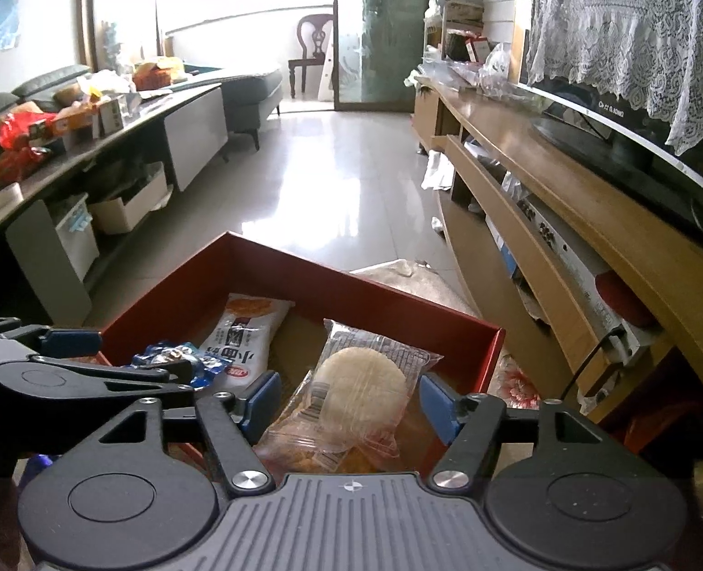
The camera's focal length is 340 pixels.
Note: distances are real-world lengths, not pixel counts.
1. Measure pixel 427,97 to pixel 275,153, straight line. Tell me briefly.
They're about 74.2 centimetres apart.
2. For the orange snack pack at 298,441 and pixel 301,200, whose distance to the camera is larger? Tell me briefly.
pixel 301,200
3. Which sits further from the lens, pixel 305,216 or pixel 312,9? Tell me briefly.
pixel 312,9
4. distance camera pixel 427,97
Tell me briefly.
Estimated at 117.0 centimetres.
